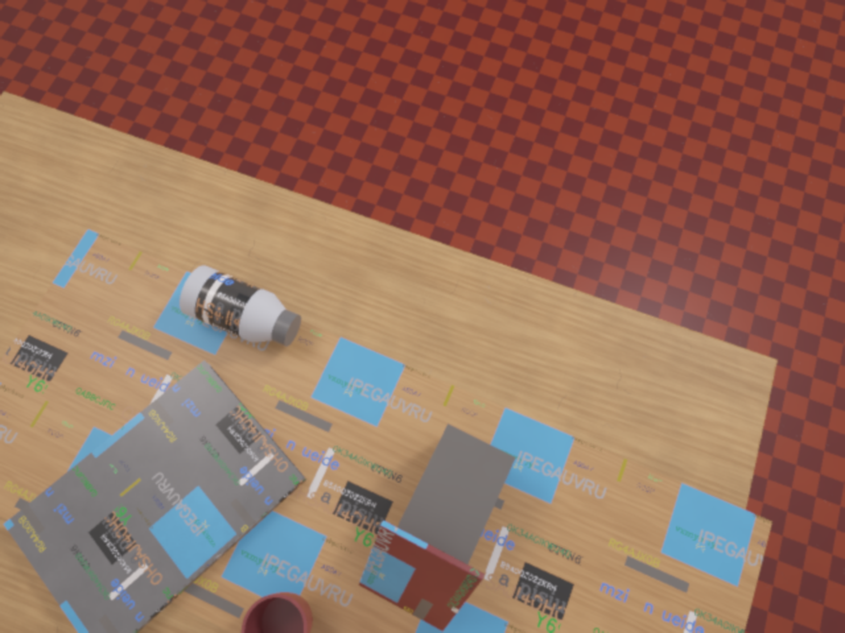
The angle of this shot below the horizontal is 72 degrees.
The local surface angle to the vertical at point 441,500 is 90 degrees.
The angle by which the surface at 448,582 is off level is 64 degrees.
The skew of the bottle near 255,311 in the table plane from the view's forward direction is 68 degrees.
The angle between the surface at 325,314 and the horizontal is 0 degrees.
